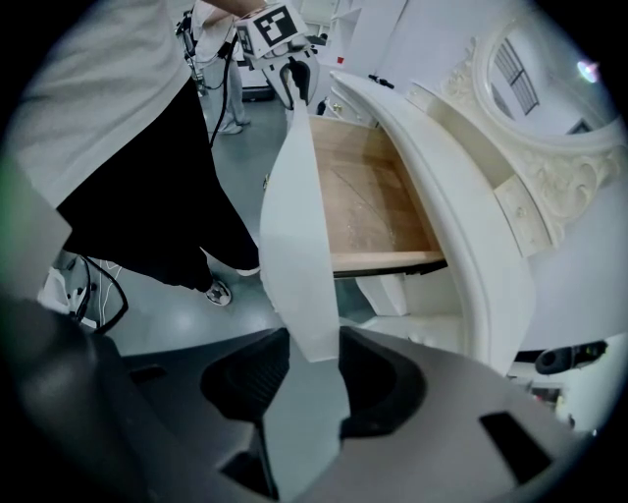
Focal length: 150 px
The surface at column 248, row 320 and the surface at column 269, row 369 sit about 79 centimetres from each other.
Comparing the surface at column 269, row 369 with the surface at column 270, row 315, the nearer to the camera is the surface at column 269, row 369.
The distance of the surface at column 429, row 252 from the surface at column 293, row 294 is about 17 centimetres.
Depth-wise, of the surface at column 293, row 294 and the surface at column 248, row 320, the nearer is the surface at column 293, row 294.
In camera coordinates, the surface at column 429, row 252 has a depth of 16 centimetres.
